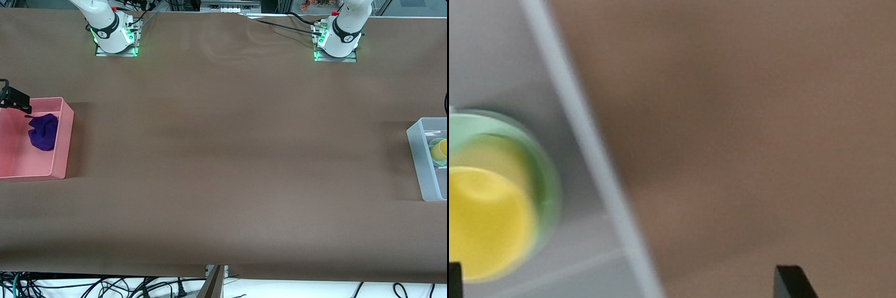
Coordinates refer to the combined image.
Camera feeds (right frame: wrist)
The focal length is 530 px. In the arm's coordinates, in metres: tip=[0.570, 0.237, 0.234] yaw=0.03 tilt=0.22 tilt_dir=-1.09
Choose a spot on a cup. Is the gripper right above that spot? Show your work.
Cup: pixel (467, 221)
Going straight down, the gripper lands at: (609, 69)
Gap right in the image ≈ -0.099 m
Gap up in the image ≈ -0.082 m
Image right, in the arm's axes = (cos(yaw), sin(yaw)) = (cos(0.03), sin(0.03)) = (1.000, 0.030)
Image up, in the arm's axes = (-sin(yaw), cos(yaw)) = (-0.030, 1.000)
Move = gap right × image right + gap up × image up = -0.099 × (1.000, 0.030) + (-0.082) × (-0.030, 1.000) = (-0.097, -0.085) m
Target = tip + move = (0.570, 0.237) + (-0.097, -0.085) = (0.473, 0.152) m
Length of the move = √((-0.097)² + (-0.085)²) = 0.129 m
Lined up (within 0.02 m)? 0.129 ≥ 0.02, so no
